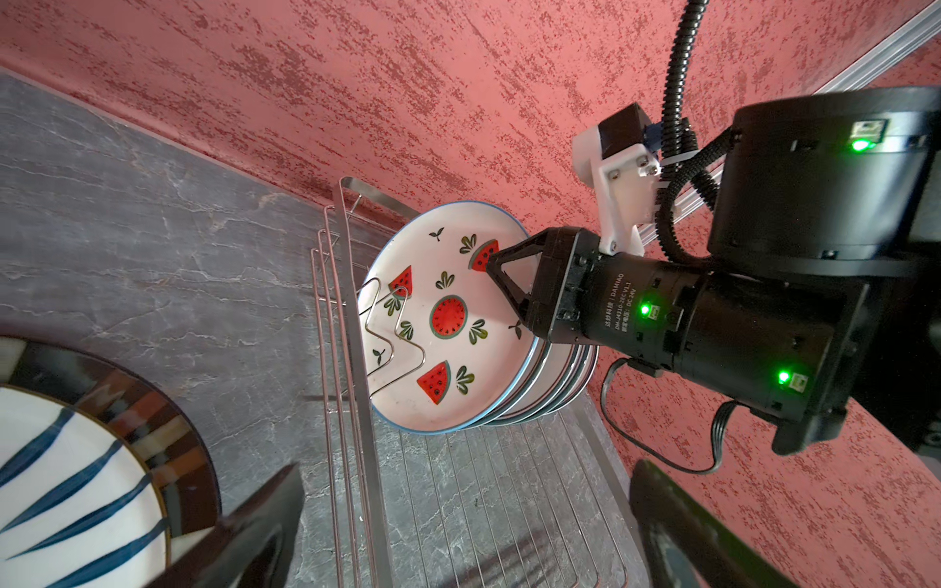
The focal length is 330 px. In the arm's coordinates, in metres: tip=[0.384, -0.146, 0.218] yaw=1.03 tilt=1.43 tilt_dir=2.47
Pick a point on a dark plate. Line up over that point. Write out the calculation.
Dark plate: at (173, 423)
Where the gripper would land: below the image
Offset right in the image ≈ -0.072 m
Offset up in the image ≈ 0.072 m
Image right, in the arm's axes = (cos(yaw), sin(yaw)) = (cos(1.03), sin(1.03)) = (0.515, 0.857)
Image up, in the arm's axes = (-sin(yaw), cos(yaw)) = (-0.857, 0.515)
Move = offset right · image right + offset up · image up = -0.072 · (0.515, 0.857) + 0.072 · (-0.857, 0.515) = (-0.099, -0.025) m
New position = tip + move = (0.384, -0.146) + (-0.099, -0.025) = (0.285, -0.171) m
Distance to move = √((-0.099)² + (-0.025)²) = 0.102 m
Lined up already (within 0.02 m)? 0.102 ≥ 0.02, so no
